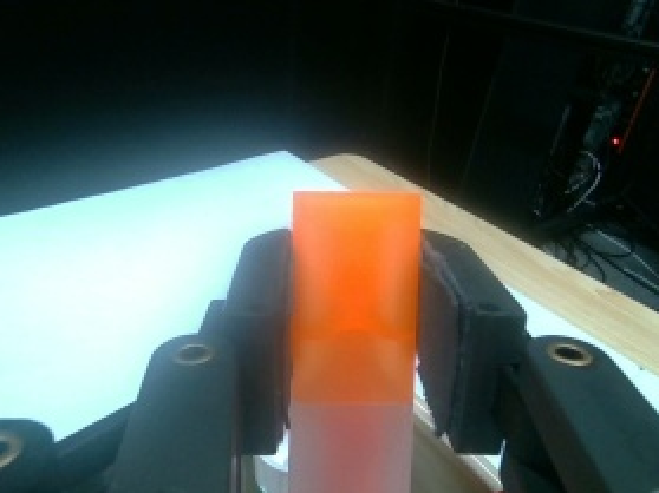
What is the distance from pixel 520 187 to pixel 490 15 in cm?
57.3

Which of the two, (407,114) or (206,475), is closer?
(206,475)

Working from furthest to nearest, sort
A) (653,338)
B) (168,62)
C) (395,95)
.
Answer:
(395,95)
(168,62)
(653,338)

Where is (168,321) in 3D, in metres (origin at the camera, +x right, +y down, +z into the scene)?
(-0.103, 0.048, 0.323)

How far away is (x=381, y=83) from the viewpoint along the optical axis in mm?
1315

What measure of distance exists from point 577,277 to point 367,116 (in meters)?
0.975

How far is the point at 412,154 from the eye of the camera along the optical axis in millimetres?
1458

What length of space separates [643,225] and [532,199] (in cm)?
42.2

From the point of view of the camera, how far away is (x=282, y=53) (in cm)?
109.3

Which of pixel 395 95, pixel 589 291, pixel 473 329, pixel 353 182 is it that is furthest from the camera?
pixel 395 95

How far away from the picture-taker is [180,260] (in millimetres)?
383

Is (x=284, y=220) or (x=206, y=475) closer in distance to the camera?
(x=206, y=475)

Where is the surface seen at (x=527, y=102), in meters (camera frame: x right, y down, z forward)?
(0.519, -0.378, 1.373)

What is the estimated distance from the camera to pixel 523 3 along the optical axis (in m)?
1.181

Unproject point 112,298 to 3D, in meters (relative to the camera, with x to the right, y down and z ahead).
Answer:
(-0.146, 0.035, 0.339)

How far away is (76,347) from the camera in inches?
11.79

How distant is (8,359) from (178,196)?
0.709 ft

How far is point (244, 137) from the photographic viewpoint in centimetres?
110.3

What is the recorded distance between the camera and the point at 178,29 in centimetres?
90.0

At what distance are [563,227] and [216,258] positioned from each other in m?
1.582

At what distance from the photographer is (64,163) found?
84.6 centimetres

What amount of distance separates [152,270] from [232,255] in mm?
60
